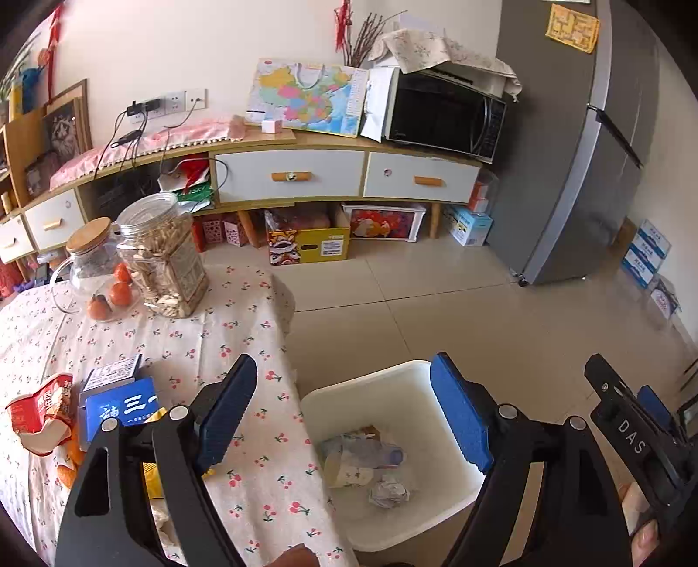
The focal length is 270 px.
> what's the real distance the surface at (409, 197) to the surface at (194, 267)
In centimeters, please. Digits only.
81.6
> what is distance between the surface at (281, 147) and the surface at (301, 169)
In centimeters, please. Digits only.
9.7
> For this image, determine the depth of the surface at (194, 267). In centimeters, please. Digits only.
32.2
> Range to the surface at (251, 306) in centimeters? Digits only.
35.6
> Estimate the camera's range to the surface at (409, 197). In centimeters, please. Digits only.
93.4
> Let me check the distance from the surface at (483, 260) to the surface at (251, 306). In centimeters, please. Digits only.
105.1
